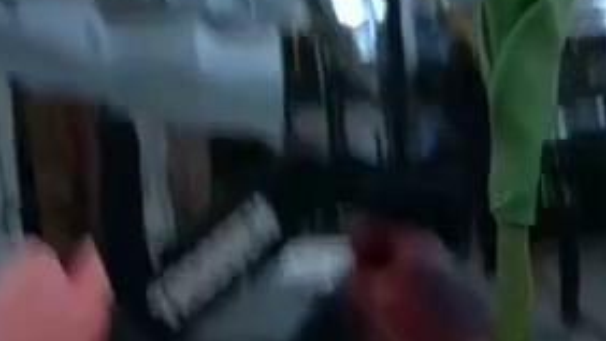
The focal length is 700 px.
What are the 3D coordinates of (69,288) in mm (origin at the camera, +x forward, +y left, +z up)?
(170, 52, -28)

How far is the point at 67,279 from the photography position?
0.171 meters

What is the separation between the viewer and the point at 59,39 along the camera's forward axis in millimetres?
4802

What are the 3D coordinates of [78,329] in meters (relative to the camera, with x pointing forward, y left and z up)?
(0.169, 0.050, -0.037)

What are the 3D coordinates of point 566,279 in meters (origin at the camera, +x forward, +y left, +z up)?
(4.674, -1.865, -0.767)

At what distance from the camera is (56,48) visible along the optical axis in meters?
4.807

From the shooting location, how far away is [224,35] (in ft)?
15.118

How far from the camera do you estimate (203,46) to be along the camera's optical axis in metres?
4.635

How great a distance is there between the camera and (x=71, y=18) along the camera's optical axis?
15.708 ft

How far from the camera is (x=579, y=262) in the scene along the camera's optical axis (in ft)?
15.234

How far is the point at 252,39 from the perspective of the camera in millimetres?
4572

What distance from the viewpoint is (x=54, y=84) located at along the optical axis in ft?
15.758
